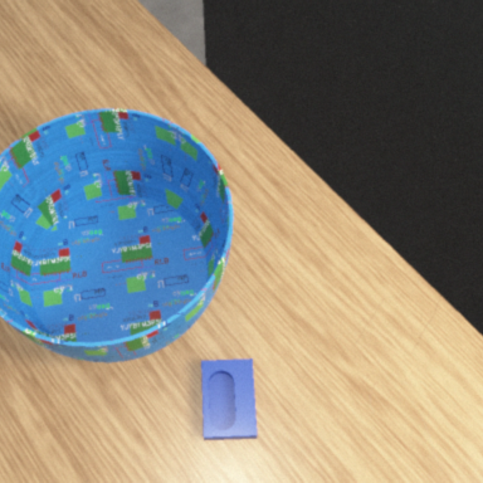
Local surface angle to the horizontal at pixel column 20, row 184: 81 deg
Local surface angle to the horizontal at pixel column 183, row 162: 81 deg
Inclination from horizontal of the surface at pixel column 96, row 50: 0 deg
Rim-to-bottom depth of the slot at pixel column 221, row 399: 0.9 cm
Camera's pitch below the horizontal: 63 deg
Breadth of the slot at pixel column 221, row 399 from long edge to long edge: 2.4 cm
